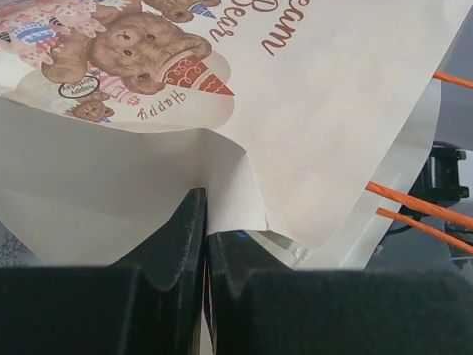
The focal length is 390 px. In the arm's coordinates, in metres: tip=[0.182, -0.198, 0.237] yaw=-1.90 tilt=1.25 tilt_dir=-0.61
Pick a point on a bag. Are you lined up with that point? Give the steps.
Bag: pixel (262, 83)
Going straight down, the gripper lands at: (205, 200)
Gap right in the picture ~ 0.039 m
Gap up in the picture ~ 0.062 m
Picture right, in the arm's axes = (cos(yaw), sin(yaw)) = (cos(-1.90), sin(-1.90)) = (-0.323, -0.946)
Picture up, in the arm's axes = (-sin(yaw), cos(yaw)) = (0.946, -0.323)
Move = gap right * picture right + gap up * picture up = 0.039 * (-0.323, -0.946) + 0.062 * (0.946, -0.323) = (0.046, -0.057) m
Goal = tip + move = (0.182, -0.198) + (0.046, -0.057) = (0.228, -0.255) m
Length of the move = sqrt(0.046**2 + (-0.057)**2) = 0.073 m
Lined up (within 0.02 m)? 0.073 >= 0.02, so no
